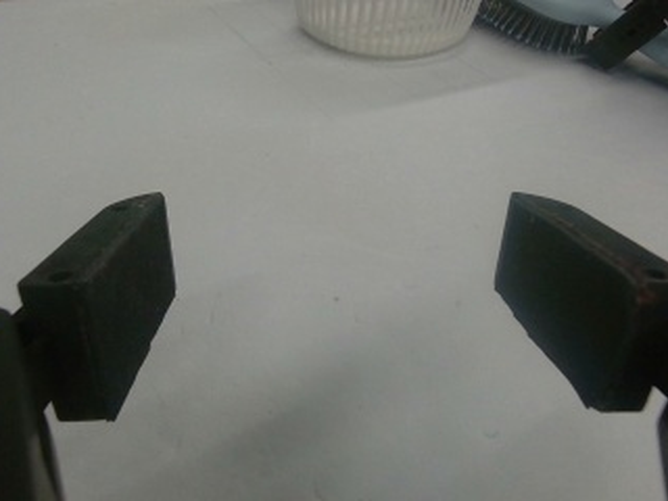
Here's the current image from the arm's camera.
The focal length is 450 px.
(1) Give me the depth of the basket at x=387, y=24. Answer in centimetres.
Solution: I'd say 26.8 centimetres.
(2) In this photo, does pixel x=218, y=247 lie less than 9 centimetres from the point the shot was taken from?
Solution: no
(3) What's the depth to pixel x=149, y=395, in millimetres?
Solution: 125 millimetres or so.
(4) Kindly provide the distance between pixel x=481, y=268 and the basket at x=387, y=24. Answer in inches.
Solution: Roughly 6.7 inches.
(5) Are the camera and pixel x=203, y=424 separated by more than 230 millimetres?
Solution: no
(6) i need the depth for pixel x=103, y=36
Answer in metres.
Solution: About 0.278 metres from the camera.
